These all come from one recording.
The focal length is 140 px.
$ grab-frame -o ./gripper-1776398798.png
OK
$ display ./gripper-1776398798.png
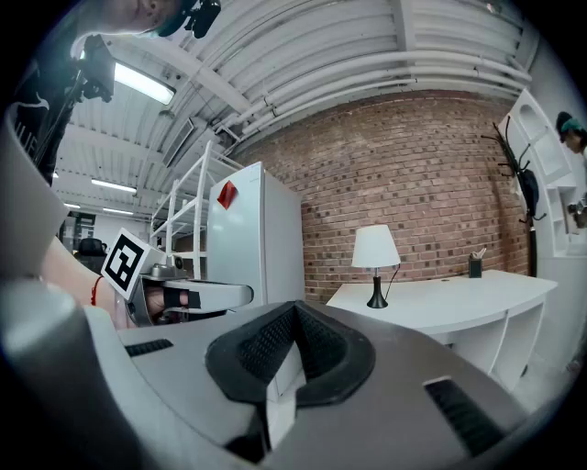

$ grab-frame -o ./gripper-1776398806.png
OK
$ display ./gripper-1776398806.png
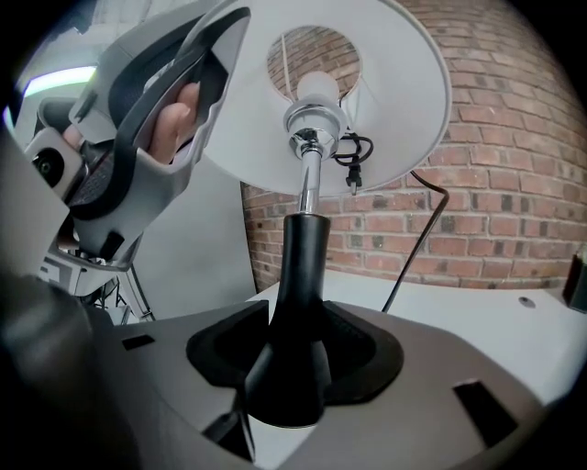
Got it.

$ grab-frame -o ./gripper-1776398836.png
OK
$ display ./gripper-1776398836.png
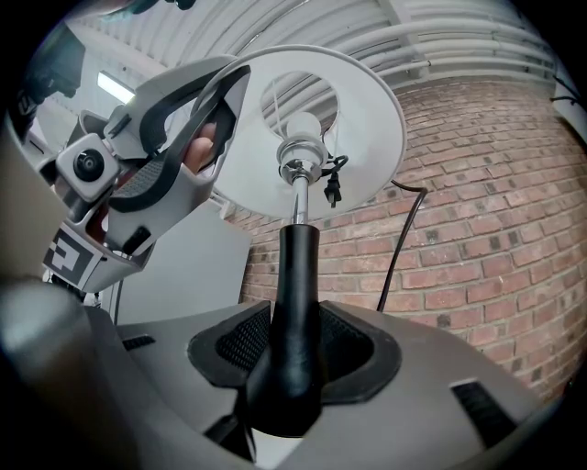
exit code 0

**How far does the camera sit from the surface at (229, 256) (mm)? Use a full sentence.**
In camera coordinates, the surface at (229, 256) has a depth of 634 mm.

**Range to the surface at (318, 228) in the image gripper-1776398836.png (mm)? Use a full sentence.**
By my estimate, the surface at (318, 228) in the image gripper-1776398836.png is 587 mm from the camera.

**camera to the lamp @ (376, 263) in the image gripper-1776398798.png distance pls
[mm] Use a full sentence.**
The distance between the lens and the lamp @ (376, 263) in the image gripper-1776398798.png is 499 mm.

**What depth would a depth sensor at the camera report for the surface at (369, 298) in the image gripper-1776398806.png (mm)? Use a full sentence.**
The surface at (369, 298) in the image gripper-1776398806.png sits 312 mm from the camera.

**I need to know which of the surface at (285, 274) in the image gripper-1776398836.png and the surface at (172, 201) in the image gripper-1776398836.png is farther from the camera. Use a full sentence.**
Comparing the surface at (285, 274) in the image gripper-1776398836.png with the surface at (172, 201) in the image gripper-1776398836.png, the object at greater depth is the surface at (285, 274) in the image gripper-1776398836.png.

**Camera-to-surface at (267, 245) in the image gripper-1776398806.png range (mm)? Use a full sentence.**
The surface at (267, 245) in the image gripper-1776398806.png is at a depth of 701 mm.

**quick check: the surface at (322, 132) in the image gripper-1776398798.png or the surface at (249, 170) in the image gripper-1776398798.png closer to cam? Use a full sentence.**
In the depth comparison of the surface at (322, 132) in the image gripper-1776398798.png and the surface at (249, 170) in the image gripper-1776398798.png, the closer one is the surface at (249, 170) in the image gripper-1776398798.png.

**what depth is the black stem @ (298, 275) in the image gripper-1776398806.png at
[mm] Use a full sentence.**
The estimated depth of the black stem @ (298, 275) in the image gripper-1776398806.png from the camera is 92 mm.

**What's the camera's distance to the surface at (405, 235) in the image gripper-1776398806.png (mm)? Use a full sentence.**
From the lens, the surface at (405, 235) in the image gripper-1776398806.png is about 326 mm away.

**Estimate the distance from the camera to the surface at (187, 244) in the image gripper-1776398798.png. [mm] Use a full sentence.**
The surface at (187, 244) in the image gripper-1776398798.png lies at roughly 2554 mm from the camera.

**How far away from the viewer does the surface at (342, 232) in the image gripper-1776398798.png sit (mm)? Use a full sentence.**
Measured from the camera, the surface at (342, 232) in the image gripper-1776398798.png is 1088 mm away.

